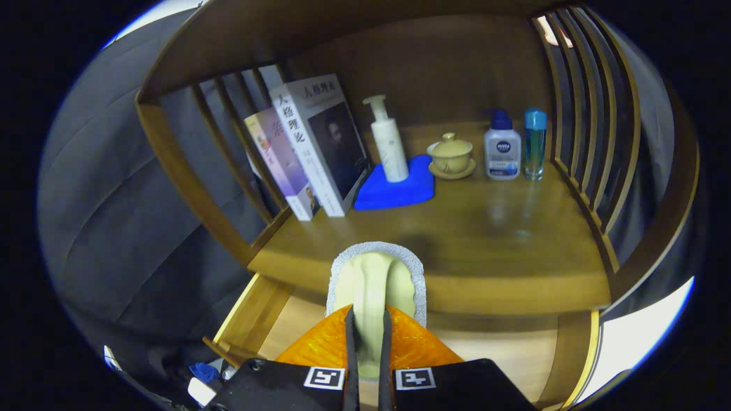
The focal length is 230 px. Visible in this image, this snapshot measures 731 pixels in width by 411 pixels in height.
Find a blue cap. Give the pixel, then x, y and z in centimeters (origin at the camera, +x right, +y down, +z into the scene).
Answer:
(501, 121), at (20.2, -14.9, 28.2)

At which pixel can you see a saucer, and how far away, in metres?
(452, 176), 0.371 metres

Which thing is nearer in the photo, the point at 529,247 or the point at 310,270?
the point at 529,247

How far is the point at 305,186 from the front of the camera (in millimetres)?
402

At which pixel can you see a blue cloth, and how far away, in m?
(394, 189), 0.372 m

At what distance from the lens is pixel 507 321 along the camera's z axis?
9.87 inches

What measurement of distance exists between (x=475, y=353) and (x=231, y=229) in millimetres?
432

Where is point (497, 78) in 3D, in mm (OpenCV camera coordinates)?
(228, -263, 295)

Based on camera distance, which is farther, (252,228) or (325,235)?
(252,228)

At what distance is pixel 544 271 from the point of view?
187mm

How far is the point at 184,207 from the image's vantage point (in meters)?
0.687

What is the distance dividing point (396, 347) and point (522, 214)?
283 mm

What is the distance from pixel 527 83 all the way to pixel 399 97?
25.1 centimetres

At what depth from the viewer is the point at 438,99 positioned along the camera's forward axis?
37.1 cm

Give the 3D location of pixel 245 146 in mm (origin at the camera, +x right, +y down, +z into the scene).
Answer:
(-215, -124, 362)

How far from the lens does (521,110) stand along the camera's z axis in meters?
0.315

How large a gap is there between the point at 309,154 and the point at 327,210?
0.389ft

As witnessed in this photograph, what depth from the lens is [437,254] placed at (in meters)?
0.265

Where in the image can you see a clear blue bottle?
(535, 144)

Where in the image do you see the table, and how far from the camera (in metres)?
(480,235), 0.266 metres

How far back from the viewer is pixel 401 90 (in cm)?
38.5

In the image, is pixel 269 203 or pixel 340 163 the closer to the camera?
pixel 340 163
